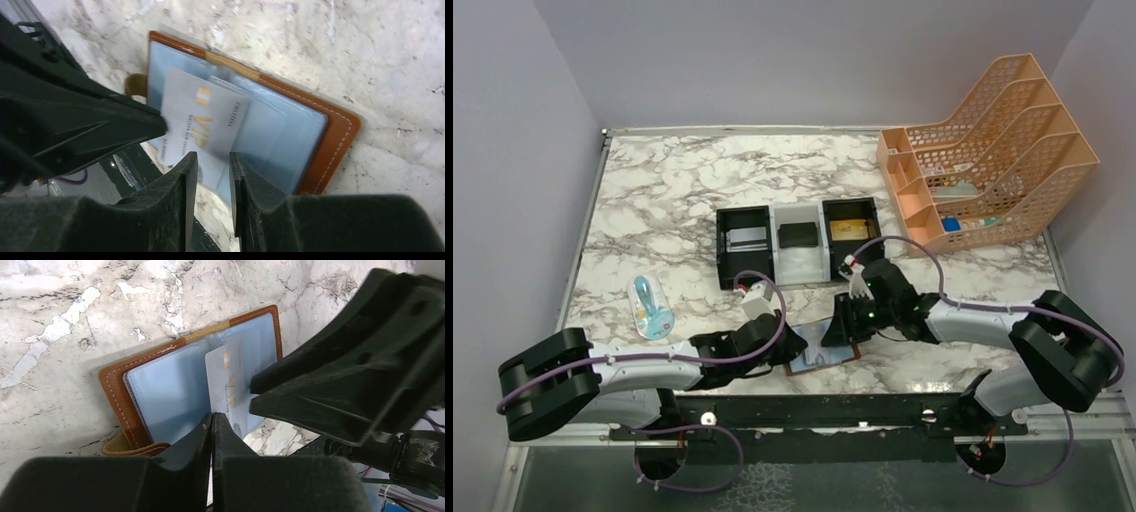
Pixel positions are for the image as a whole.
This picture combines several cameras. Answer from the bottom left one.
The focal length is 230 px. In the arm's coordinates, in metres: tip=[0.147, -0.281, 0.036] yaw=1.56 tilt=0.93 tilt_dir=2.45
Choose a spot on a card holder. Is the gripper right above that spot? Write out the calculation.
Card holder: at (163, 397)
Spot straight below the gripper: (189, 407)
Error right in the image ≈ -0.026 m
Error up in the image ≈ 0.015 m
Image right, in the arm's axes = (cos(yaw), sin(yaw)) = (cos(1.56), sin(1.56)) = (0.011, 1.000)
Image up, in the arm's axes = (-sin(yaw), cos(yaw)) = (-1.000, 0.011)
Move = error right × image right + error up × image up = -0.026 × (0.011, 1.000) + 0.015 × (-1.000, 0.011) = (-0.015, -0.026) m
Target = tip + move = (0.147, -0.281) + (-0.015, -0.026) = (0.132, -0.307) m
Length of the move = √((-0.015)² + (-0.026)²) = 0.030 m
Lined up (within 0.02 m)? 0.030 ≥ 0.02, so no
